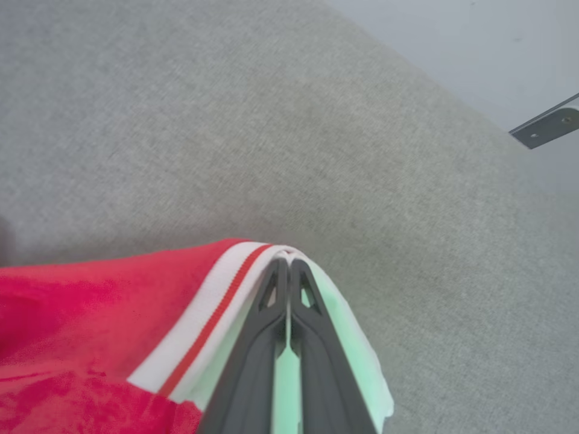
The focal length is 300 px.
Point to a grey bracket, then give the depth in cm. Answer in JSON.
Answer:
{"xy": [548, 127], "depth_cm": 40.0}

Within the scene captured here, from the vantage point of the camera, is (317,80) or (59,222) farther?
(317,80)

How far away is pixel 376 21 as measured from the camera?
14.89 inches

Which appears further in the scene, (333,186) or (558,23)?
(558,23)

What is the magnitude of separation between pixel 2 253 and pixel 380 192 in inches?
8.73

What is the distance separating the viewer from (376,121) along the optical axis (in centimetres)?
21.6

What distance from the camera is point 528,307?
215 millimetres

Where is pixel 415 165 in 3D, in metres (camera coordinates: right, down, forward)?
(0.091, -0.037, 0.215)

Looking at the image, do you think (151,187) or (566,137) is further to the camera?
(566,137)

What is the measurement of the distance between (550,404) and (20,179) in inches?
14.70

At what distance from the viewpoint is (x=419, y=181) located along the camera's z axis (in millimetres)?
213

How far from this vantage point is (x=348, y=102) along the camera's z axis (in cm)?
21.4

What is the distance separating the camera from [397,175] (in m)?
0.209

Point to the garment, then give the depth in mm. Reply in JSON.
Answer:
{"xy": [21, 320], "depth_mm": 126}

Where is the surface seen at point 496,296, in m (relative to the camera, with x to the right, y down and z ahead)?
(0.146, 0.057, 0.209)

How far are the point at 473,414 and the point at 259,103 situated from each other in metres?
0.248

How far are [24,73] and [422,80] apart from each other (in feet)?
0.899

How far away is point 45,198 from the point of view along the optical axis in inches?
6.13

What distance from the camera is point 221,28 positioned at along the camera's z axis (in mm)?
203
